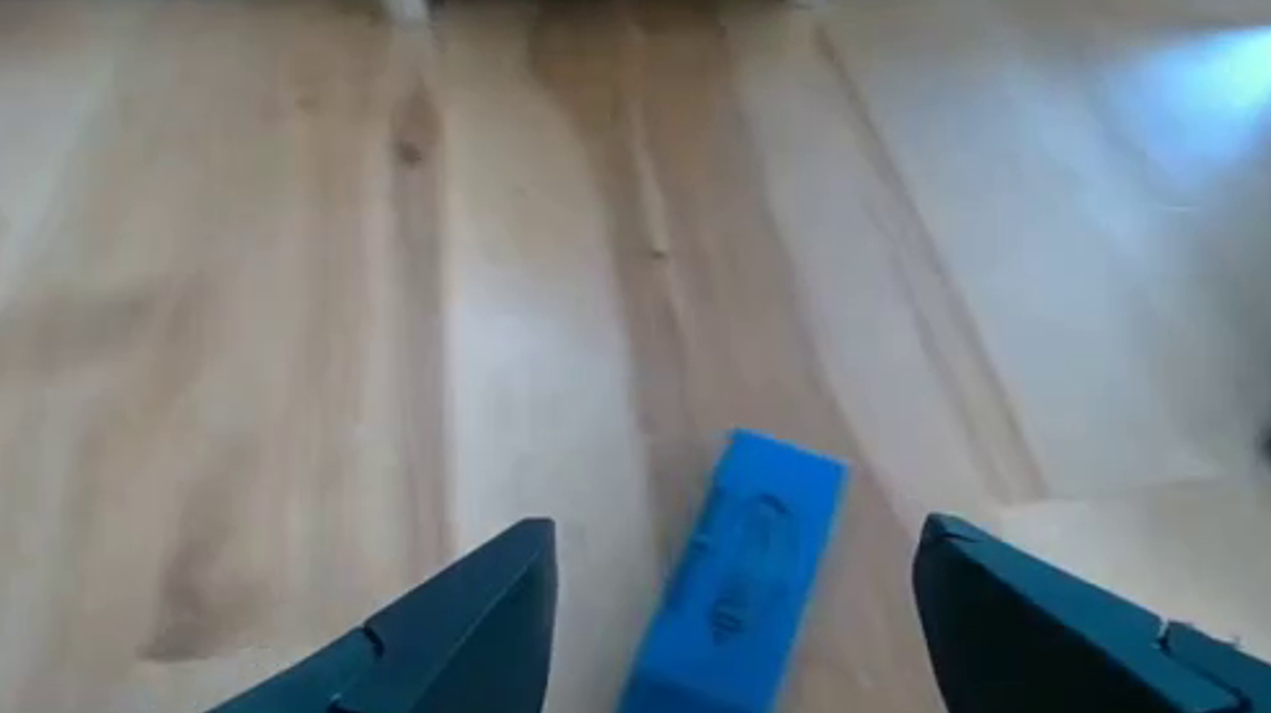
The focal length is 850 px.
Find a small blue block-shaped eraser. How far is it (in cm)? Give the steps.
Pixel: (732, 595)
Edges: (672, 578), (798, 623)
Span in pixels = sqrt((798 - 672)**2 + (623 - 578)**2) = 134 px
Actual span ~ 1.9 cm
Distance = focal length * actual span / span in pixels = 850 * 1.9 / 134 = 12.1 cm
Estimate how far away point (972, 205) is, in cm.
18.0
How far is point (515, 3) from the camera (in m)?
0.215
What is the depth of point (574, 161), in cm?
18.2
